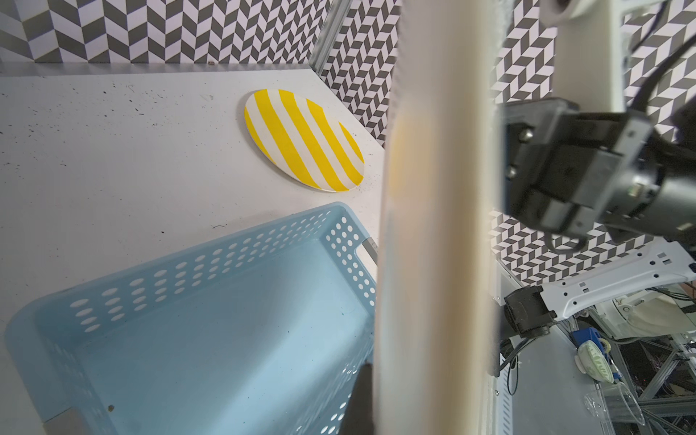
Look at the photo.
the spot at (x=276, y=314) depth (from camera) - 0.31 metres
the spot at (x=251, y=152) depth (from camera) - 0.43 metres
the spot at (x=202, y=412) depth (from camera) - 0.23 metres
the spot at (x=488, y=92) depth (from camera) - 0.07 metres
